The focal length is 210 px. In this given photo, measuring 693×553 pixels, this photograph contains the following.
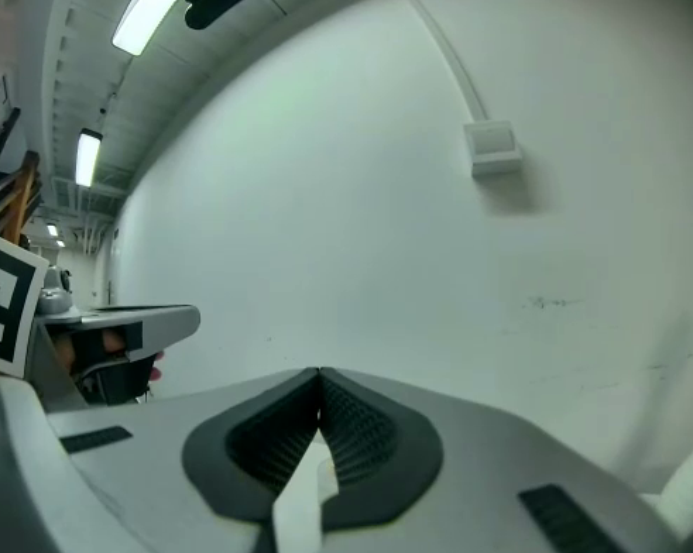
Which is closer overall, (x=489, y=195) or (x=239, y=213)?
(x=489, y=195)

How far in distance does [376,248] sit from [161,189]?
4.839 feet

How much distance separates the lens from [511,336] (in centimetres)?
31.0

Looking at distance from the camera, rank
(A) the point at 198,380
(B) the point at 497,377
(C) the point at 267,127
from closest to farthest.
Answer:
(B) the point at 497,377 < (C) the point at 267,127 < (A) the point at 198,380

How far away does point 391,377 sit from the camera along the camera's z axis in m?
0.391

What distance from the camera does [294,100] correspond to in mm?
539

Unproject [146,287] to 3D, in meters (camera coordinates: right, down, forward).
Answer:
(-1.275, 0.094, 1.024)

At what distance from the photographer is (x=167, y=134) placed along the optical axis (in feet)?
3.749

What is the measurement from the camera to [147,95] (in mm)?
864

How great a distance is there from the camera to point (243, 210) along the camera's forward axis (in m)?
0.601

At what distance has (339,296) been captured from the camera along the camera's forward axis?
1.463ft

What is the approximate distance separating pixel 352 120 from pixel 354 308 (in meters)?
0.446

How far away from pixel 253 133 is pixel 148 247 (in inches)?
43.33

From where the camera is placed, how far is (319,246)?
0.472 meters

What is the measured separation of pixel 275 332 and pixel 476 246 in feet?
1.569

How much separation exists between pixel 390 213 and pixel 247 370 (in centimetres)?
56.9

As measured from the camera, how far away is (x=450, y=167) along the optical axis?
0.356 meters

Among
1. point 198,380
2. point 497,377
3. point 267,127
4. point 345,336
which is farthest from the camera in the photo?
point 198,380

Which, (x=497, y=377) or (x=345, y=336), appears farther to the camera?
(x=345, y=336)

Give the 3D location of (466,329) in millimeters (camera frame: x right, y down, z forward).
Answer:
(204, 91, 343)

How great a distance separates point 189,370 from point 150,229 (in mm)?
1023

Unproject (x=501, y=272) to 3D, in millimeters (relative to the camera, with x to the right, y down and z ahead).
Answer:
(259, -2, 321)

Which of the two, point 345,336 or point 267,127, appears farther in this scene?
point 267,127
